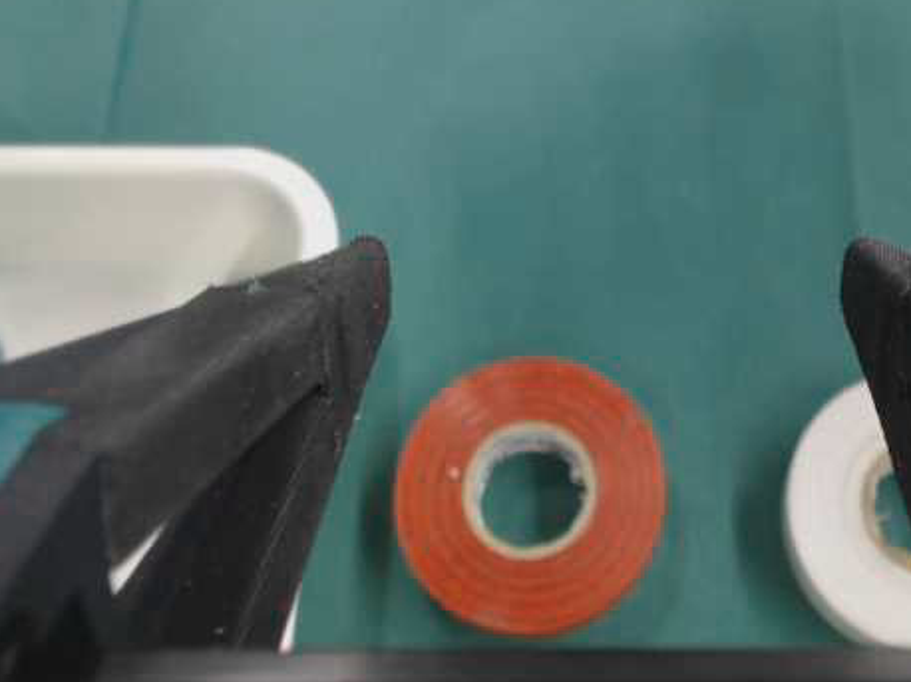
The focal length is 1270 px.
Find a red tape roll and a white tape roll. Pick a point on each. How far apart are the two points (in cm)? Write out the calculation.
Red tape roll: pixel (516, 406), depth ≈ 35.5 cm
White tape roll: pixel (870, 587), depth ≈ 33.4 cm
Gap in the image plane ≈ 10.5 cm
Depth gap = 35.5 - 33.4 = 2.1 cm
Distance = √(gap in the image plane² + depth gap²) = √(10.5² + 2.1²) = 10.7 cm
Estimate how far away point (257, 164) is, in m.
0.363
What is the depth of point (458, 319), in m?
0.386
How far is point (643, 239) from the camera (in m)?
0.397
